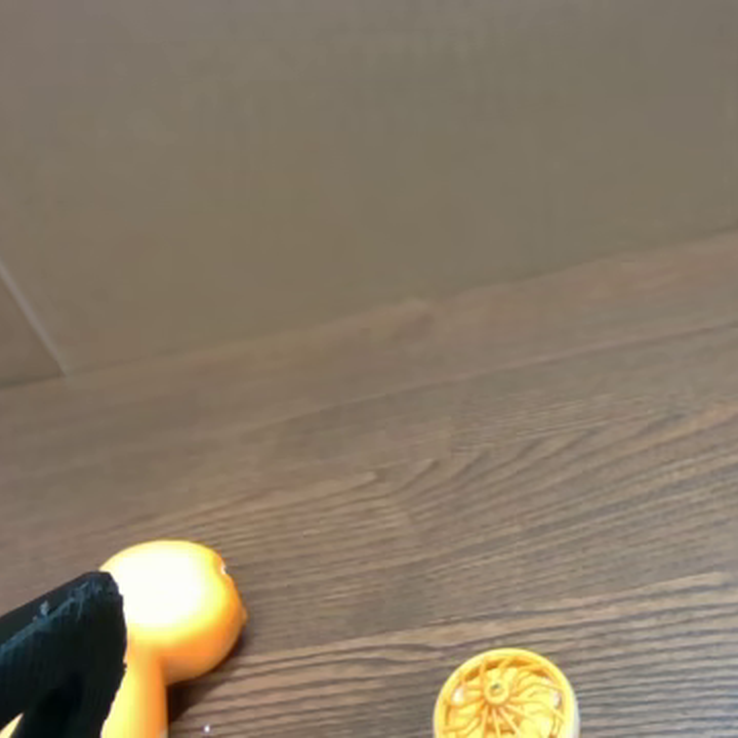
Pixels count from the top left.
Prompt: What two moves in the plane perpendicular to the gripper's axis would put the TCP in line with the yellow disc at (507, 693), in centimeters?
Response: 1.9 right, 13.6 down

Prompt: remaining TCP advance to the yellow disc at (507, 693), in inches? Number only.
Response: 3.6

